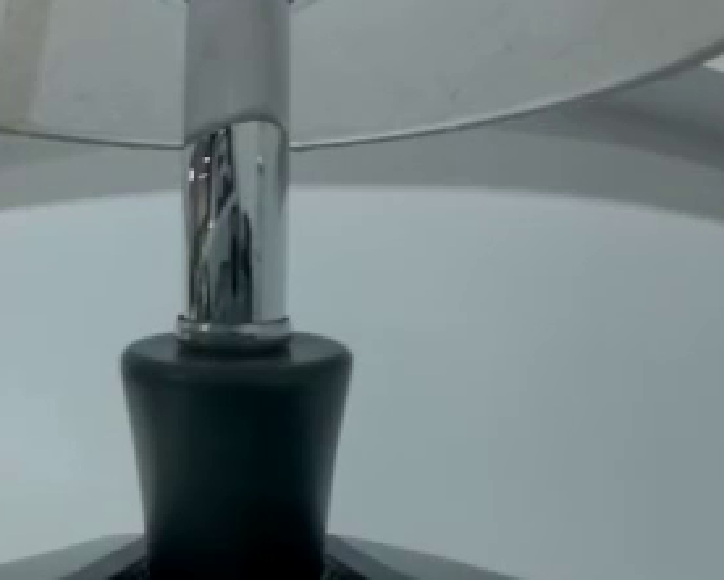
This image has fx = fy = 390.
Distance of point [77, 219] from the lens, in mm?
573
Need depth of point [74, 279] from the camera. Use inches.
21.9
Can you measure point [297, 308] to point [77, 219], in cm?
43.6
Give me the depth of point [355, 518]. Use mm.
490
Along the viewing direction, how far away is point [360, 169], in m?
0.547
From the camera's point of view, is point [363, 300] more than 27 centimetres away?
yes
